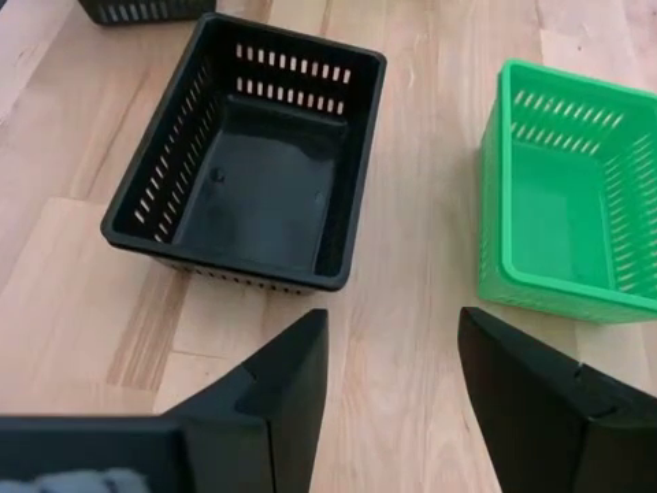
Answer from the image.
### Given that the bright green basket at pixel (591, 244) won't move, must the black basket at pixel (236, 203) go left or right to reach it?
right

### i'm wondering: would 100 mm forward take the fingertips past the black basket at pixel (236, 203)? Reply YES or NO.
NO.

